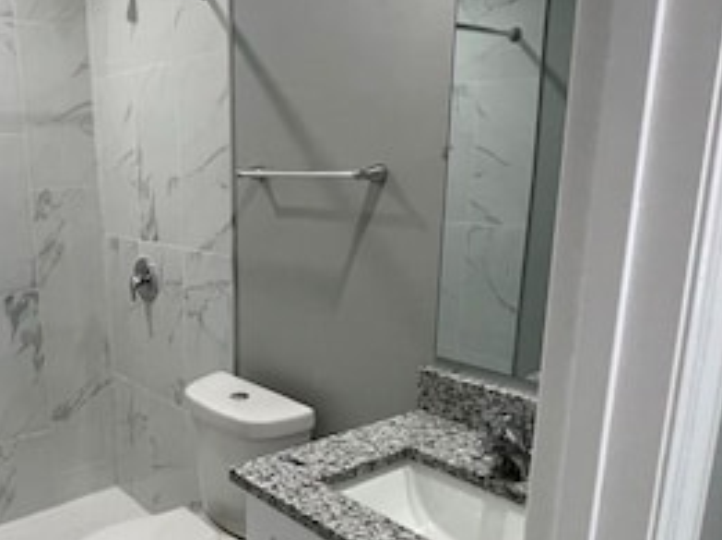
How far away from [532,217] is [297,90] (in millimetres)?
662

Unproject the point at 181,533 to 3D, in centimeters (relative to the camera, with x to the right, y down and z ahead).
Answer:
(-49, 71, 184)

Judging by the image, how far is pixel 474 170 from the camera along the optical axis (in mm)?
1529

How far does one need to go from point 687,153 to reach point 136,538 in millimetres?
1669

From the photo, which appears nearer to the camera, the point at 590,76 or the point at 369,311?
the point at 590,76

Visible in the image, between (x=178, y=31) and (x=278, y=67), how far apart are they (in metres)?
0.47

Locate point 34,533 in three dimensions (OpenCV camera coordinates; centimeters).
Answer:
(-123, 99, 247)

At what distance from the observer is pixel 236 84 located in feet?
6.48

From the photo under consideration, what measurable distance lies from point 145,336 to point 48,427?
587 mm

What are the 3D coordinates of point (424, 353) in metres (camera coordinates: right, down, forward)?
(0.12, 0.19, 1.61)

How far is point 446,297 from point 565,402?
885 mm

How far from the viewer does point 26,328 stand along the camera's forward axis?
2493 millimetres

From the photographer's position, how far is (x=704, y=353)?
0.65 metres

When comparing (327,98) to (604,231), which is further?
(327,98)

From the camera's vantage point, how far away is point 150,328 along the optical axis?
8.00 ft

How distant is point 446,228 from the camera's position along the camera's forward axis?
1556 millimetres

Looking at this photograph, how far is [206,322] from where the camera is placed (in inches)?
86.3

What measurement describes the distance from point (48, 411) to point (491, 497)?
190cm

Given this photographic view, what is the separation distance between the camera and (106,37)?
2431 millimetres

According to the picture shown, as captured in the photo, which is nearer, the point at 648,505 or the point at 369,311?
the point at 648,505

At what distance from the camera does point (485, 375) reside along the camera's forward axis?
1.54 metres
